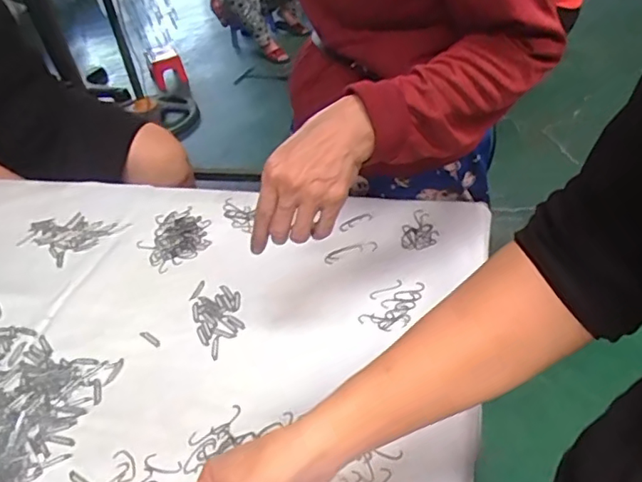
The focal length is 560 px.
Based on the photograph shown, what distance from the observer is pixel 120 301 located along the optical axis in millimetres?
682

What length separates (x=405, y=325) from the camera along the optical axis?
23.00 inches

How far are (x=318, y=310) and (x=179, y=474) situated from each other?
0.215m

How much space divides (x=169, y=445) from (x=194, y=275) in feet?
0.759

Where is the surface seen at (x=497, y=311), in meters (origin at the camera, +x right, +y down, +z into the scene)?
(0.112, 0.045, 0.349)

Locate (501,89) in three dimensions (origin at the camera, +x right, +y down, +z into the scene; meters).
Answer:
(0.170, -0.142, 0.519)

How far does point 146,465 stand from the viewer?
0.506 m

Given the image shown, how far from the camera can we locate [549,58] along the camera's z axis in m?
0.535

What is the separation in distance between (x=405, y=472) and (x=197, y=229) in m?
0.434

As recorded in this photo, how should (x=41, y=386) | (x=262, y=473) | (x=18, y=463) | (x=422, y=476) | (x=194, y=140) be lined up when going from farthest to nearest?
(x=194, y=140)
(x=41, y=386)
(x=18, y=463)
(x=422, y=476)
(x=262, y=473)

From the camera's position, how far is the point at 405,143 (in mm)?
498

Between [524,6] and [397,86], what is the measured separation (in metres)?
0.129

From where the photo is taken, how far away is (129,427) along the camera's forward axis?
539 millimetres

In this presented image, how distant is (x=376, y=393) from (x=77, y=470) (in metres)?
0.323

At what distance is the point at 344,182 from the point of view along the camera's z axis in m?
0.484

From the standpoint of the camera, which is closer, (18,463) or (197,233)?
(18,463)

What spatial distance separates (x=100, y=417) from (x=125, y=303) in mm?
158

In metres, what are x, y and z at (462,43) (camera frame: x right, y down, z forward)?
(0.130, -0.181, 0.508)

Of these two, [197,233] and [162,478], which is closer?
[162,478]

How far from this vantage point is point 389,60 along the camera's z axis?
636 mm

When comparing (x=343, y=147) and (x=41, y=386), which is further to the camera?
(x=41, y=386)

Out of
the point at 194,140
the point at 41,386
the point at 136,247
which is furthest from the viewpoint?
the point at 194,140

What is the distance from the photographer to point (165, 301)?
26.50 inches
